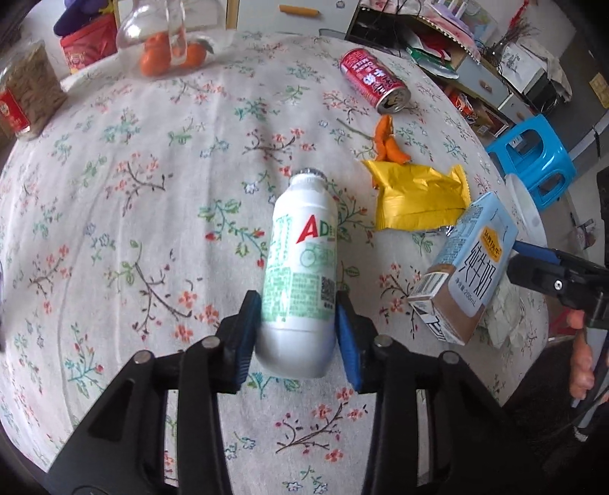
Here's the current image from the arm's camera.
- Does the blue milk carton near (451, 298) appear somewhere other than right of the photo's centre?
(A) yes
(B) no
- B
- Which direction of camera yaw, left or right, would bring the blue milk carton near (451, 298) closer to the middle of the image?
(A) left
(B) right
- B
